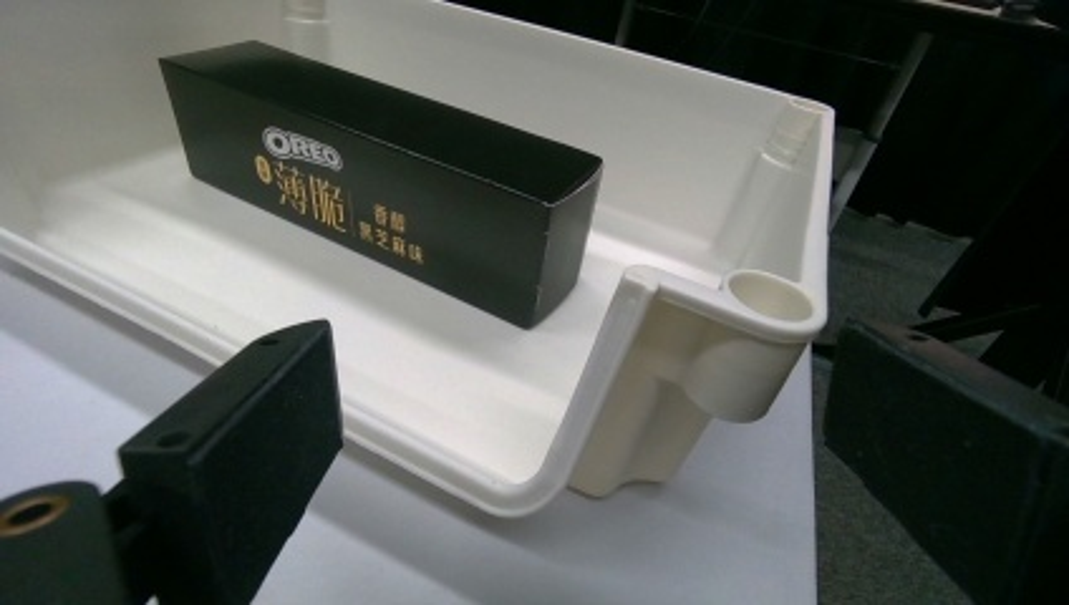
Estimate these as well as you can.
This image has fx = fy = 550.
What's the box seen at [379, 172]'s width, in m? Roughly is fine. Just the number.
0.07
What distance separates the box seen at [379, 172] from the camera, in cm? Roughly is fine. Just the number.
20
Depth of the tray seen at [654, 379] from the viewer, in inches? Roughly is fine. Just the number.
5
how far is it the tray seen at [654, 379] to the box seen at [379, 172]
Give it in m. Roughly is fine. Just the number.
0.13
